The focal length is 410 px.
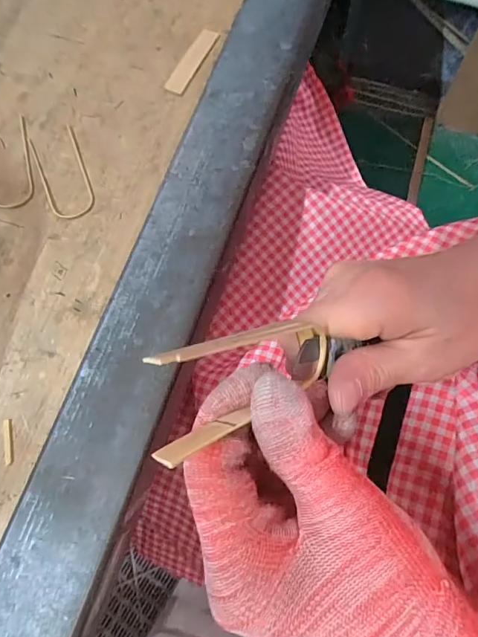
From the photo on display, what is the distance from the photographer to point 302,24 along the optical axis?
0.312 m

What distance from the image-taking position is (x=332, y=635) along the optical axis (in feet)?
0.436

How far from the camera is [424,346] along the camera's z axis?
0.171 metres

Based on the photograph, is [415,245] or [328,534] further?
[415,245]

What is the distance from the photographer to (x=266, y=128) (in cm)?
29.1

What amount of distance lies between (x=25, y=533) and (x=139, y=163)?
0.236 metres

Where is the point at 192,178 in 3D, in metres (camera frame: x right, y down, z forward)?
(-0.032, -0.097, 0.281)

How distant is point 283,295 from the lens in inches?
14.56

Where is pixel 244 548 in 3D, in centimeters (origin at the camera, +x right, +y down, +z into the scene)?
(0.2, 7.5, 13.7)

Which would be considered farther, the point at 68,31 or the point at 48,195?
the point at 68,31

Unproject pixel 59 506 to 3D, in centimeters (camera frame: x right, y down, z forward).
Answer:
(-9.7, 10.1, 22.8)

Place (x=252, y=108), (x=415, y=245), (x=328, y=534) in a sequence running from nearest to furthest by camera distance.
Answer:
1. (x=328, y=534)
2. (x=252, y=108)
3. (x=415, y=245)

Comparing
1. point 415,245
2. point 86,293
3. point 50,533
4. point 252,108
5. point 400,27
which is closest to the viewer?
point 50,533

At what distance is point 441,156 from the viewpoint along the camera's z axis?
3.452 feet

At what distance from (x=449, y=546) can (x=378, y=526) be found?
5.13 inches

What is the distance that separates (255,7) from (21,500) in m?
0.380

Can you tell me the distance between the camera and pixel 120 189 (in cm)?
28.4

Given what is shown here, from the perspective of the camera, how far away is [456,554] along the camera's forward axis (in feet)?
0.745

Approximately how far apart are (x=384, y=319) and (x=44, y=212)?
23.4 centimetres

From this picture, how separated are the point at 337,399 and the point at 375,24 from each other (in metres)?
1.051

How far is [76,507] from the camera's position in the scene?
8.94 inches

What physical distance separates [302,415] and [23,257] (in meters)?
0.223
